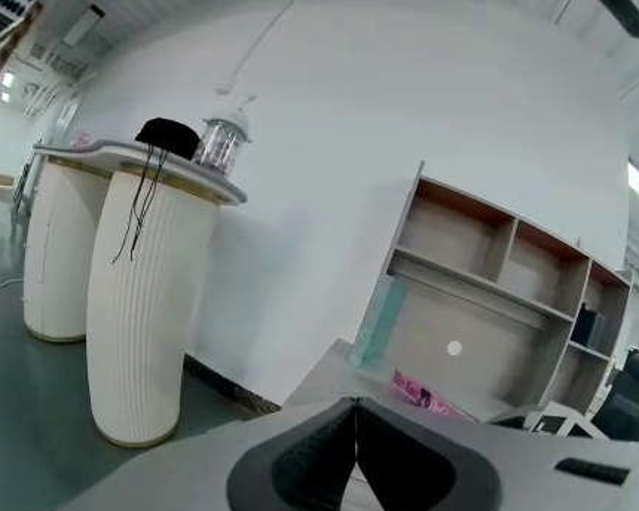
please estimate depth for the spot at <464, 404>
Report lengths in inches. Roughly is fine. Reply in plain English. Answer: 17 in.
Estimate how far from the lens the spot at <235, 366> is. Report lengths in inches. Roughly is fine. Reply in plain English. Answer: About 32 in.
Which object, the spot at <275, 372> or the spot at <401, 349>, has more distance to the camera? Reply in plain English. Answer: The spot at <275, 372>, I'd say.
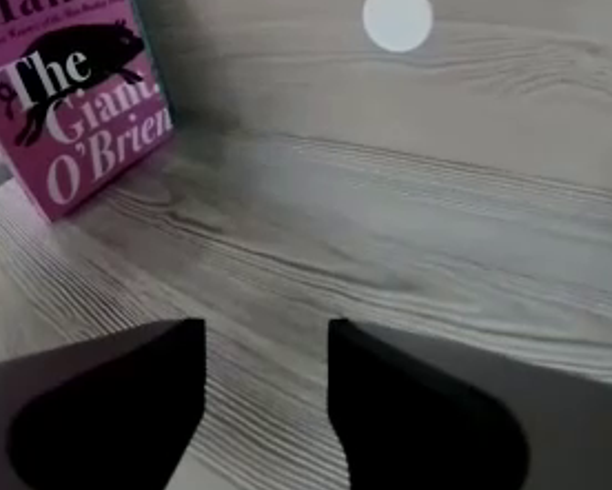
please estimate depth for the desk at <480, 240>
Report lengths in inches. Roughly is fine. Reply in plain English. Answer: 8 in.
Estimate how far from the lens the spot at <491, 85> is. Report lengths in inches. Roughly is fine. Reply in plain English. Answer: About 8 in.
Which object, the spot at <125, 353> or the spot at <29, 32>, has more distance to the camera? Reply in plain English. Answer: The spot at <29, 32>, I'd say.
